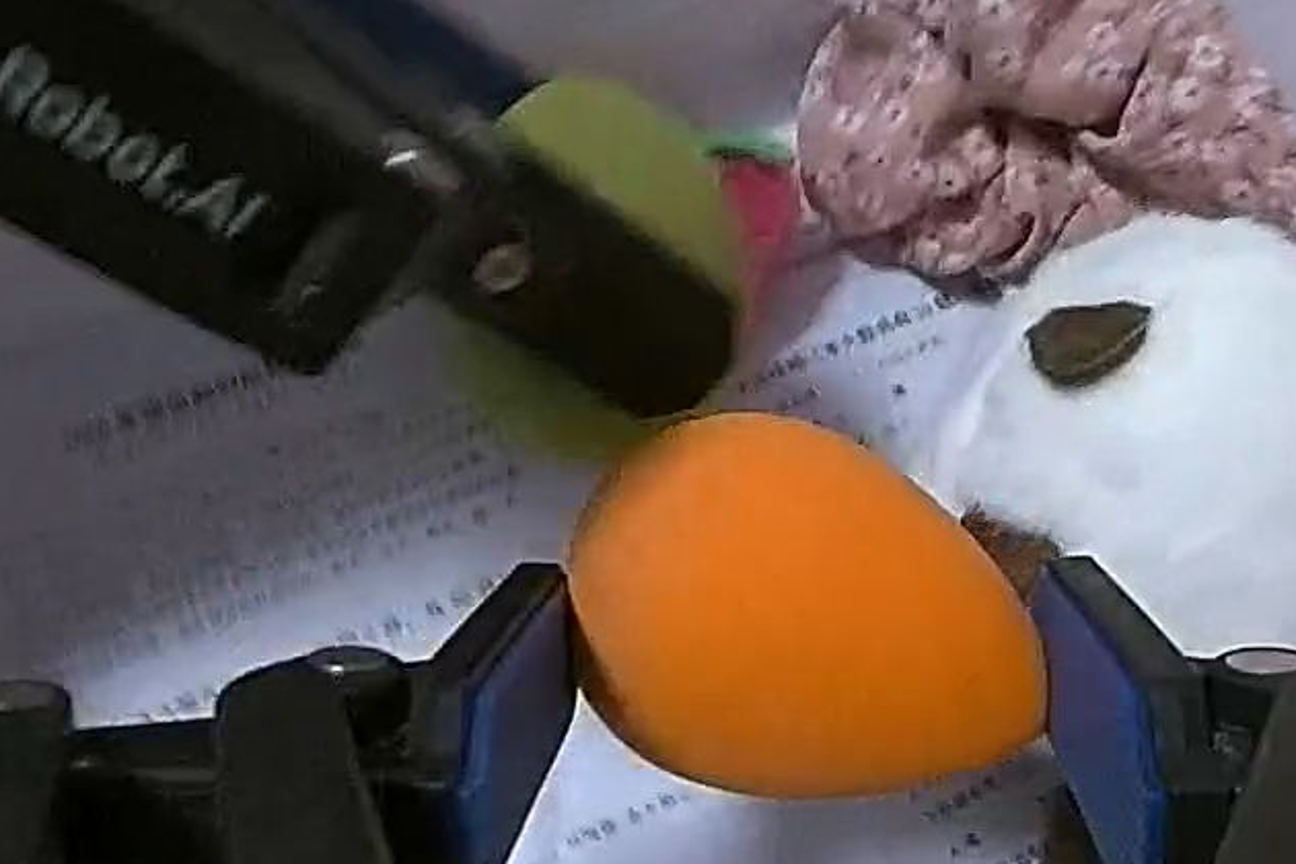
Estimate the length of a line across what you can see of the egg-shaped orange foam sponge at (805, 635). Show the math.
Real span ≈ 3.6 cm
Edges: (784, 417), (822, 800)
Span in pixels = √((822 - 784)² + (800 - 417)²) = 385 px
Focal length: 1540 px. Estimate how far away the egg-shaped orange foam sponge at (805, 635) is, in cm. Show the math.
Distance = focal length · real span / span in pixels = 1540 · 3.6 / 385 = 14.4 cm
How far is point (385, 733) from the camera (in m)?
0.099
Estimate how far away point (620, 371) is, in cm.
14.9
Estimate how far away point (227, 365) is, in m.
0.271
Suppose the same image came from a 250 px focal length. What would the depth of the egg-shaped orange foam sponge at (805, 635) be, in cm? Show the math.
Distance = focal length · real span / span in pixels = 250 · 3.6 / 385 = 2.3 cm
